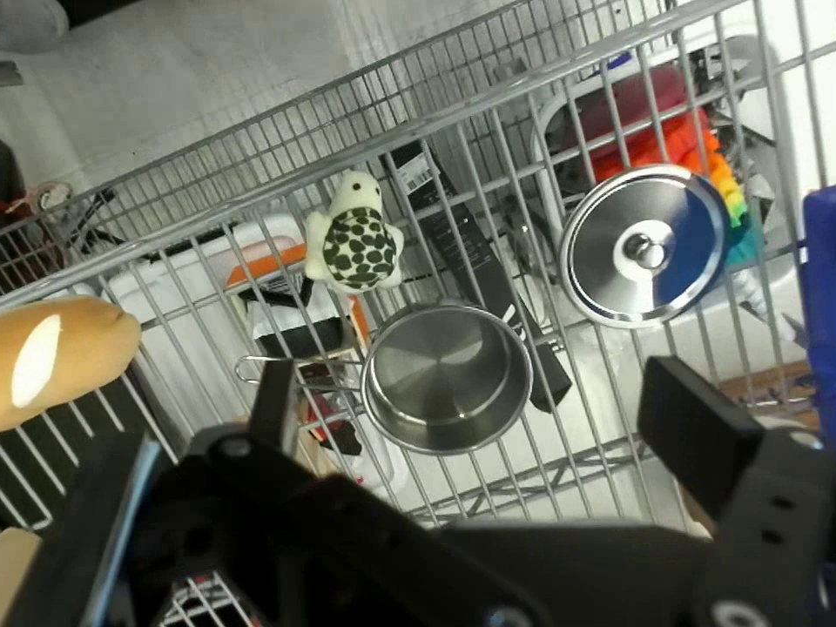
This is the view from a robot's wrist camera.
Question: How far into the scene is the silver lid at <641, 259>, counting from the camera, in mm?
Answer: The camera is 387 millimeters from the silver lid at <641, 259>.

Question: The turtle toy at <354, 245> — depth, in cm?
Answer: It's about 33.7 centimeters away.

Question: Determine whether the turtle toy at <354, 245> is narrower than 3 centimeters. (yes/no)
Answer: No

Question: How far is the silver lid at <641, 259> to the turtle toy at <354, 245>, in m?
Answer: Looks like 0.181 meters.

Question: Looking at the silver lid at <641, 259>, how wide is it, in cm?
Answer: Around 9.8 centimeters across.

